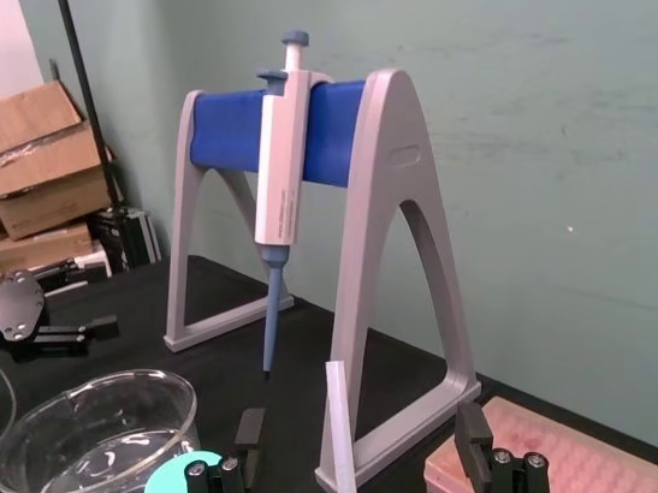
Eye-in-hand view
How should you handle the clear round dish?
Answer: Gently, as it looks like breakable glass.
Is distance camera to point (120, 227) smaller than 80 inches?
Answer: yes
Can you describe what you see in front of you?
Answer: A pipette hangs on a grey and blue stand on a black-covered table, with a clear glass dish, a pink textured box and some cardboard boxes around it.
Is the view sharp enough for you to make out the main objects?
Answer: Yes, it's reasonably clear.
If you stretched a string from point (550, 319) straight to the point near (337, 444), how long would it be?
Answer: about 23.4 inches
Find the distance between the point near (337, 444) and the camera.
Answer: about 6.5 inches
